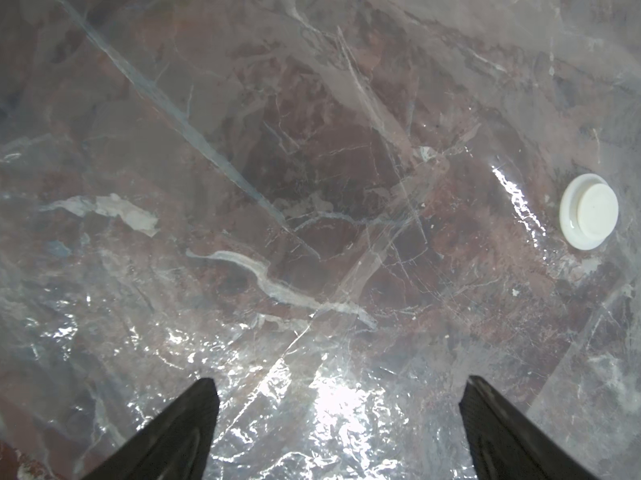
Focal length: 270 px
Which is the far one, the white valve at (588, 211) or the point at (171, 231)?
the white valve at (588, 211)
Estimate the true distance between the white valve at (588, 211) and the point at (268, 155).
23.2 cm
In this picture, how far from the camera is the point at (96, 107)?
14.9 cm
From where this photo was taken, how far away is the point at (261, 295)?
16.9 cm
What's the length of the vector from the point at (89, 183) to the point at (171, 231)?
4.5 cm
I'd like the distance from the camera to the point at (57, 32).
14.4 cm
